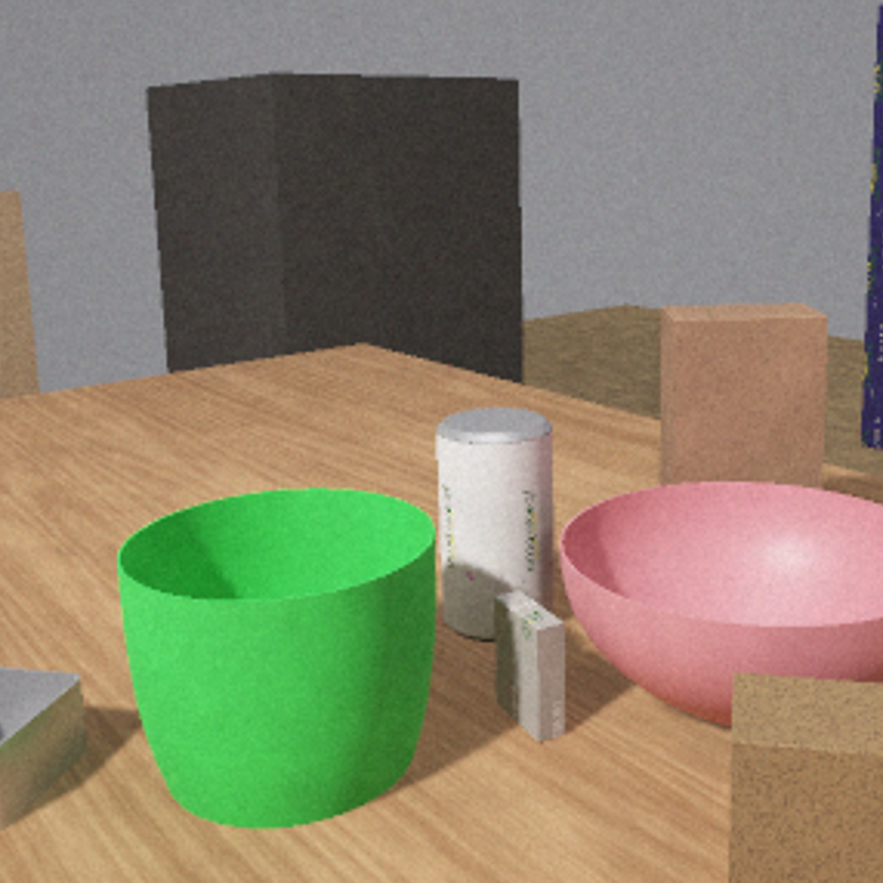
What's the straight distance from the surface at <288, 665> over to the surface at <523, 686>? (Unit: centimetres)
13.6 centimeters
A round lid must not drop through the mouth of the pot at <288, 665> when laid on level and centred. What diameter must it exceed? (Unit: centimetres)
13.6 centimeters
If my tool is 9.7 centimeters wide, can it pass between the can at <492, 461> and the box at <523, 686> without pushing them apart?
no
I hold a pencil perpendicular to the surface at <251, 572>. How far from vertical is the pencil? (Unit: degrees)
87 deg
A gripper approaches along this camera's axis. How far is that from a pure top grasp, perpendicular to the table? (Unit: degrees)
74 deg
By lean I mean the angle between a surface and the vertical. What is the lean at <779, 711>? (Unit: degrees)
90 deg
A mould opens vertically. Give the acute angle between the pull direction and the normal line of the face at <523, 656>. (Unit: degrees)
90 deg
